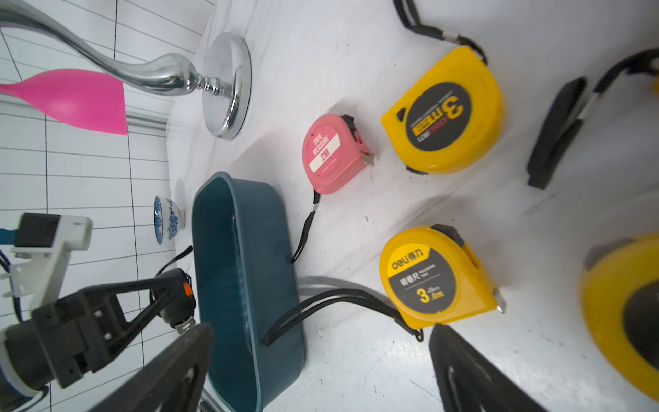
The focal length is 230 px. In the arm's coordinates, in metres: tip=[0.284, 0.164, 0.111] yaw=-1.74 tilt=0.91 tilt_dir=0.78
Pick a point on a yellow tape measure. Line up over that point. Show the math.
Yellow tape measure: at (434, 277)
Where the gripper would land: (405, 294)
Offset right in the picture ≈ 0.018 m
Offset up in the picture ≈ 0.013 m
Picture right, in the arm's axes = (cos(yaw), sin(yaw)) = (cos(-1.74), sin(-1.74)) = (-0.168, -0.986)
Picture up, in the arm's axes = (-sin(yaw), cos(yaw)) = (0.986, -0.168)
Move = offset right × picture right + offset up × picture up = 0.018 × (-0.168, -0.986) + 0.013 × (0.986, -0.168) = (0.010, -0.020) m
Target = tip + move = (0.284, 0.164) + (0.010, -0.020) = (0.294, 0.144) m
Distance to move = √(0.010² + (-0.020)²) = 0.022 m
Lined up to begin with (within 0.02 m)? 0.022 ≥ 0.02, so no
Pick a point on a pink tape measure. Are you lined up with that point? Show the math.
Pink tape measure: at (331, 152)
Where the gripper would land: (405, 294)
Offset right in the picture ≈ -0.066 m
Offset up in the picture ≈ 0.094 m
Picture right, in the arm's axes = (cos(yaw), sin(yaw)) = (cos(-1.74), sin(-1.74)) = (-0.168, -0.986)
Picture up, in the arm's axes = (-sin(yaw), cos(yaw)) = (0.986, -0.168)
Move = offset right × picture right + offset up × picture up = -0.066 × (-0.168, -0.986) + 0.094 × (0.986, -0.168) = (0.104, 0.049) m
Target = tip + move = (0.284, 0.164) + (0.104, 0.049) = (0.388, 0.213) m
Distance to move = √(0.104² + 0.049²) = 0.115 m
Lined up (within 0.02 m)? 0.115 ≥ 0.02, so no
